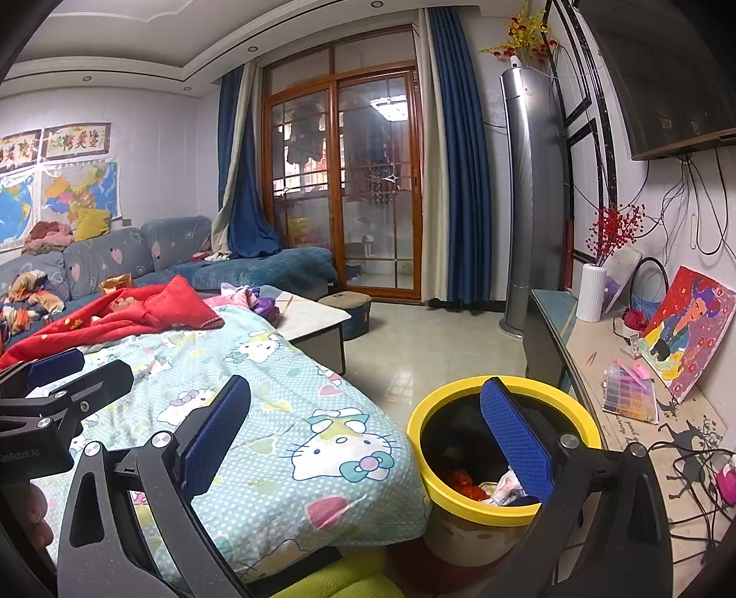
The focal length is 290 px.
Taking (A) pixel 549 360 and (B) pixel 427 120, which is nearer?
(A) pixel 549 360

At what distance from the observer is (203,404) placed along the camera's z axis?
0.304 m

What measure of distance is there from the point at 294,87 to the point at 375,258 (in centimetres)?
203.6

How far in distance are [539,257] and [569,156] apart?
0.740m

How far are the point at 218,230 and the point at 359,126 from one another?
5.377ft

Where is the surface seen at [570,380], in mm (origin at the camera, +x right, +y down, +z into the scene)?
(517, 205, 570)

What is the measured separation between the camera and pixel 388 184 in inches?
94.02

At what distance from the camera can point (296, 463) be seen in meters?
0.224

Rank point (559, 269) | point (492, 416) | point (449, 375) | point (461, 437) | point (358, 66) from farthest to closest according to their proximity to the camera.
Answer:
point (358, 66)
point (559, 269)
point (449, 375)
point (461, 437)
point (492, 416)

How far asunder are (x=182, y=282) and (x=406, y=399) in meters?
0.985

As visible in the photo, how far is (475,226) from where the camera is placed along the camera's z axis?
1.888 meters

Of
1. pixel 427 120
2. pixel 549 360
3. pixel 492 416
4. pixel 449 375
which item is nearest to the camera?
pixel 492 416

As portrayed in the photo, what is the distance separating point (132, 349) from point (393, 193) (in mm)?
2333

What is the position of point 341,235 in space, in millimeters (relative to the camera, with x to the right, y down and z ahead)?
(-246, -596, 2612)

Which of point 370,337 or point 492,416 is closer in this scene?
point 492,416

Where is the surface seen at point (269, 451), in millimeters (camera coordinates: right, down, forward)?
(-96, 149, 238)

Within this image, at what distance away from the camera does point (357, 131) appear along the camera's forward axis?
7.620 ft

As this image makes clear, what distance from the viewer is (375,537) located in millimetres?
202

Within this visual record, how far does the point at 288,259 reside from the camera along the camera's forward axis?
2052mm

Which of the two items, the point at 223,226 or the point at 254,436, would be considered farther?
the point at 223,226

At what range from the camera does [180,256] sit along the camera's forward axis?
2474 mm

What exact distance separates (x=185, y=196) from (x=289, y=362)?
11.364 ft

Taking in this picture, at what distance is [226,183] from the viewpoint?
2424mm
